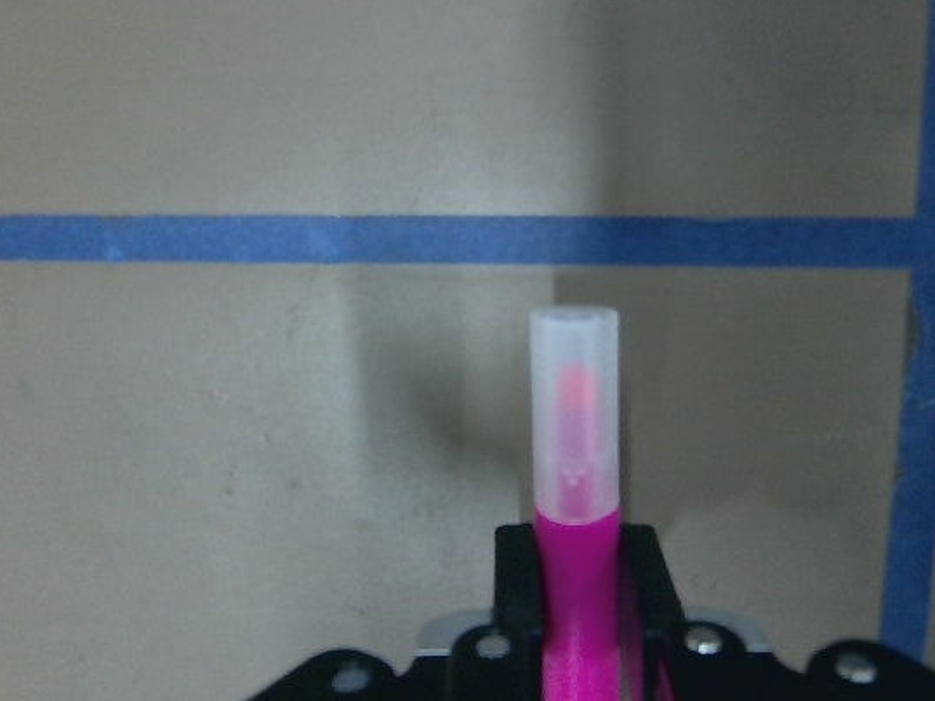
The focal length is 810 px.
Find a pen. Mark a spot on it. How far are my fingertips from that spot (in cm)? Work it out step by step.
Where the fingertips would meet: pixel (574, 576), depth ≈ 16.0 cm
Pen: pixel (574, 340), depth ≈ 14.5 cm
Ahead = object depth − fingertip depth = 14.5 − 16.0 = -1.5 cm
Right of the fingertips ≈ -0.1 cm
Down from the fingertips ≈ -4.8 cm
Straight-line distance = √(ahead² + right² + down²) = √((-1.5)² + (-0.1)² + (-4.8)²) = 5.0 cm
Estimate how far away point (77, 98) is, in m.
0.169
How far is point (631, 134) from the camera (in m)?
0.162
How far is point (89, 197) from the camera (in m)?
0.173
